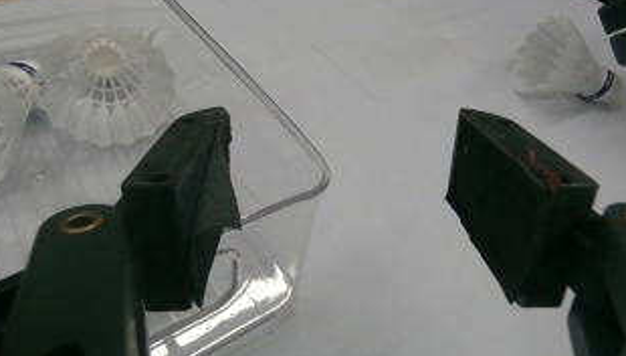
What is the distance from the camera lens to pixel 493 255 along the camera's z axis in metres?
0.092

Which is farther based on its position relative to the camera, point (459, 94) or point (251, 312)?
point (459, 94)

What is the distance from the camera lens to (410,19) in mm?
414

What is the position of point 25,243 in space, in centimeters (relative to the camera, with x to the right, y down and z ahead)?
(-12.6, 2.9, 19.2)

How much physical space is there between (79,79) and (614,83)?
377 millimetres

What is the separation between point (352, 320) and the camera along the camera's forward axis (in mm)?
191

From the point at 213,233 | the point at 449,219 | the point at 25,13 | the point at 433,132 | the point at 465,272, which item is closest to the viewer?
the point at 213,233

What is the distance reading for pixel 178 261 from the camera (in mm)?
78

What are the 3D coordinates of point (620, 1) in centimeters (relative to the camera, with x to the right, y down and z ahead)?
(22.7, -13.1, 31.5)

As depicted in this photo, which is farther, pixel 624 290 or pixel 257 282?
pixel 257 282

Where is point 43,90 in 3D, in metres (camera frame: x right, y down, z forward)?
(-0.142, -0.046, 0.230)

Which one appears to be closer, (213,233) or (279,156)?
(213,233)

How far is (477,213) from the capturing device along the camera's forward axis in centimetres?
9.8

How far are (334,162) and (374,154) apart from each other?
28mm

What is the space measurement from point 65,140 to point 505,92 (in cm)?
31.3

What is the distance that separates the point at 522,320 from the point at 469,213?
0.133 m

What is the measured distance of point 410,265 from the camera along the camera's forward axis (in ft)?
0.707

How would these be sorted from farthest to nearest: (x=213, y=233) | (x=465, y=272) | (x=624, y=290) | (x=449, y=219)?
(x=449, y=219) → (x=465, y=272) → (x=213, y=233) → (x=624, y=290)

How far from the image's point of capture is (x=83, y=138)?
0.231 metres

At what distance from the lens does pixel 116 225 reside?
0.072 m

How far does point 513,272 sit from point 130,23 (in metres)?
0.270

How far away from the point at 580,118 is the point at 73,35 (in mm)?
379

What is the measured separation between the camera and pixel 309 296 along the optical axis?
195 millimetres
